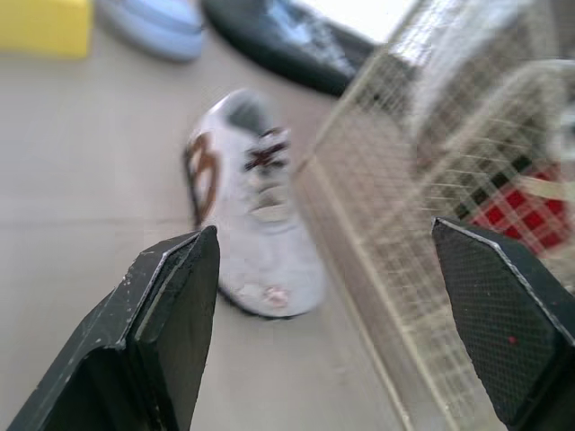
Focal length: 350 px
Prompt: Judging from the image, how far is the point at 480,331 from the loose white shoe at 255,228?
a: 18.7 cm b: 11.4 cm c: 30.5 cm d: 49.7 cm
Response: a

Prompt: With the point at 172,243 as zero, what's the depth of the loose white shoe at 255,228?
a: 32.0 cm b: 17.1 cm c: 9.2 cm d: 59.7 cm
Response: b

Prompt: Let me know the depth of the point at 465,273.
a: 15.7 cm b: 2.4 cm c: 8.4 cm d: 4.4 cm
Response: c

